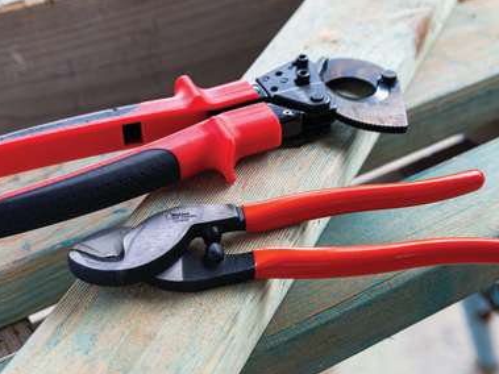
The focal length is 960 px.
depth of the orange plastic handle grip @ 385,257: 0.488 m
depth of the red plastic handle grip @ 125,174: 0.501 m
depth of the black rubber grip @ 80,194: 0.491 m
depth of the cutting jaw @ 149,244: 0.478 m
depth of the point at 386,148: 0.647 m
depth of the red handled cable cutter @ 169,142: 0.517 m
